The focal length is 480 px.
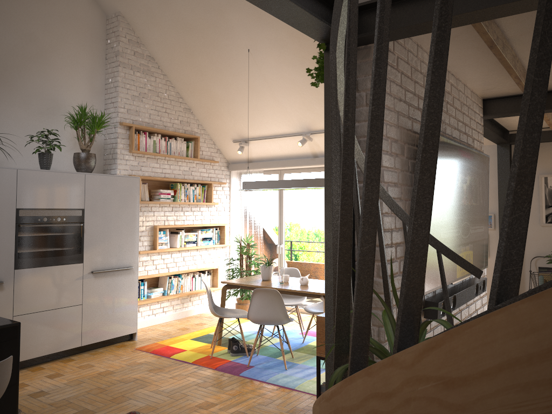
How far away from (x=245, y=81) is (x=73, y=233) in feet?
9.60

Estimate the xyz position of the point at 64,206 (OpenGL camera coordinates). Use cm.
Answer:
(-225, -21, -510)

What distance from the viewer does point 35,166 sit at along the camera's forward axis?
223 inches

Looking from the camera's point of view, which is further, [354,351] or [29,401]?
[29,401]

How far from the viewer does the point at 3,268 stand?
4.57 metres

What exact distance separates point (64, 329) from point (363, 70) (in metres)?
4.39

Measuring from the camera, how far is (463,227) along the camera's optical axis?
9.82ft

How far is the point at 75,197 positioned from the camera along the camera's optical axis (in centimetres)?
521

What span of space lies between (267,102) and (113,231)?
2659 millimetres

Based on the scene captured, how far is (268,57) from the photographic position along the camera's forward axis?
5.99 metres

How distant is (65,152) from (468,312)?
494cm

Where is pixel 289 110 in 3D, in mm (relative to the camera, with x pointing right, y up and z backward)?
(189, 1051, -6562)

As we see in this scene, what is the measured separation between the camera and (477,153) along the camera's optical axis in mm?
3287

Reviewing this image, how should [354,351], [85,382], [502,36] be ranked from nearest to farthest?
1. [354,351]
2. [502,36]
3. [85,382]

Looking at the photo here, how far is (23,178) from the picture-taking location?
476 cm

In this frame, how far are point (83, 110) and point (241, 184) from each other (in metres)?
2.98

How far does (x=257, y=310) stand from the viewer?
187 inches

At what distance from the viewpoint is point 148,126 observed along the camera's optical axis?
6.59 metres

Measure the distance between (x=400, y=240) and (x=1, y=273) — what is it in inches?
156

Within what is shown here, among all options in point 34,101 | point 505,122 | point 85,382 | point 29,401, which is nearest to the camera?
point 29,401

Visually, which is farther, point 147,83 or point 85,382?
point 147,83

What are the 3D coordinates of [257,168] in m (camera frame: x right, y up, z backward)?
(-0.30, 0.29, -7.72)
